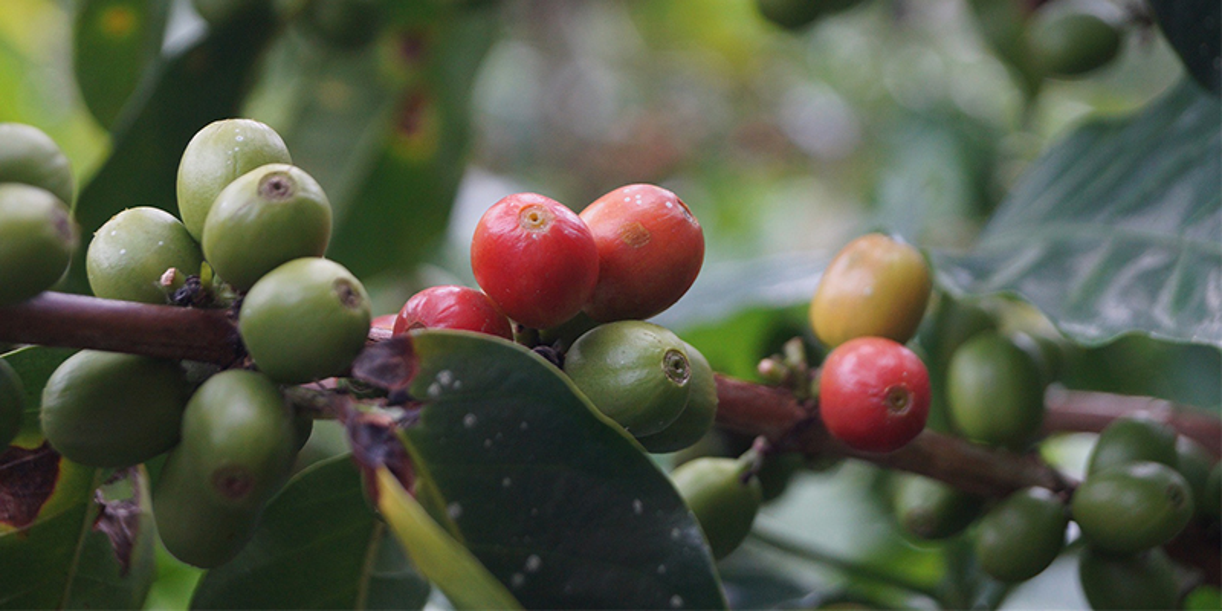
* **physical length of the cluster of coffee cherries at (1004,417) (inches):** 2.1
* **the green coffee cherry at (113,408) width across (inches):** 0.5
* **the green coffee cherry at (113,408) or the cluster of coffee cherries at (1004,417) in front:** green coffee cherry
* **breadth of the red coffee cherry at (642,251) (inches):** 0.5
* **viewer distance to the red coffee cherry at (642,251) (inches):** 5.0
